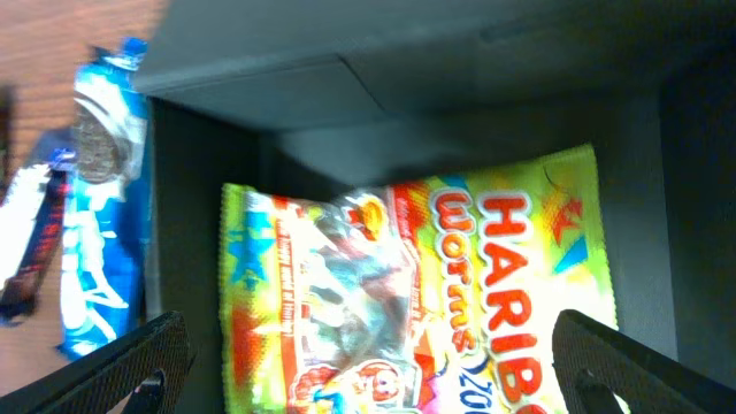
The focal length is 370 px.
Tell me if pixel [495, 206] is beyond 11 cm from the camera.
Yep

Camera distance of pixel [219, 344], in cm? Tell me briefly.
Measured from the camera, pixel [219, 344] is 16.1 cm away.

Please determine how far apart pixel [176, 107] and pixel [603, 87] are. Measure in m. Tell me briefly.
Pixel [603, 87] lies at a distance from pixel [176, 107] of about 0.174 m.

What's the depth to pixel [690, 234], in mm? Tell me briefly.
The camera is separated from pixel [690, 234] by 143 mm.

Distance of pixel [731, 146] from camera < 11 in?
Yep

